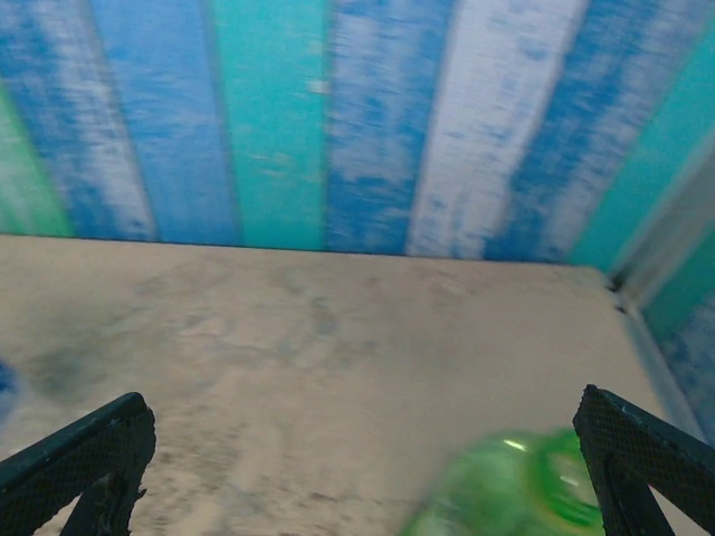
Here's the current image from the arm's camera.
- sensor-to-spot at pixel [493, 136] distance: 16.0 in
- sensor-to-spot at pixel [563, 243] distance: 19.7 in
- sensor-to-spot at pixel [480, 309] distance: 17.8 in
